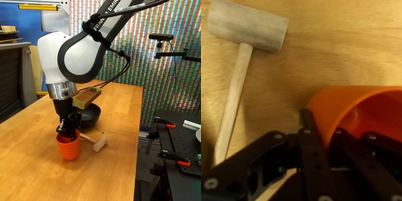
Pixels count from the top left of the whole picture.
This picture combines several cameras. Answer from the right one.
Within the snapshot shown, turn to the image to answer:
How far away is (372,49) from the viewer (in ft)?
0.692

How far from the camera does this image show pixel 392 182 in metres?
0.081

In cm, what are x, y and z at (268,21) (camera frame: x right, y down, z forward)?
(-2.7, -6.3, 16.2)

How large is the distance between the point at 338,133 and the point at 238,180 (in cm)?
6.8

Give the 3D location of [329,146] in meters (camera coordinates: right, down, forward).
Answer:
(0.016, 0.027, 0.124)

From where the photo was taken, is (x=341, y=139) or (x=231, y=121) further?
(x=231, y=121)

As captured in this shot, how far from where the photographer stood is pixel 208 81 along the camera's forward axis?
0.185m

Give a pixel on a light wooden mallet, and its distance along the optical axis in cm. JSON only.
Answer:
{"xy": [247, 26], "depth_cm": 15.8}

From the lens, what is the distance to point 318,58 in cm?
20.2

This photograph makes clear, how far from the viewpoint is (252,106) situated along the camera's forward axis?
196 mm

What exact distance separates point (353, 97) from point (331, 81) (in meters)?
0.086

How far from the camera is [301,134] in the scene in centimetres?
12.5

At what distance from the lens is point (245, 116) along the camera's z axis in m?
0.195

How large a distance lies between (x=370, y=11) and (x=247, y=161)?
7.19 inches

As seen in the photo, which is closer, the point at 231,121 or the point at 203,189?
the point at 203,189

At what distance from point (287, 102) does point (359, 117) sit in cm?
7.1

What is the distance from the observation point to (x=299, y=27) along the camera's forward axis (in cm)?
19.5

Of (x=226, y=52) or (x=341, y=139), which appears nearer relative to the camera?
(x=341, y=139)
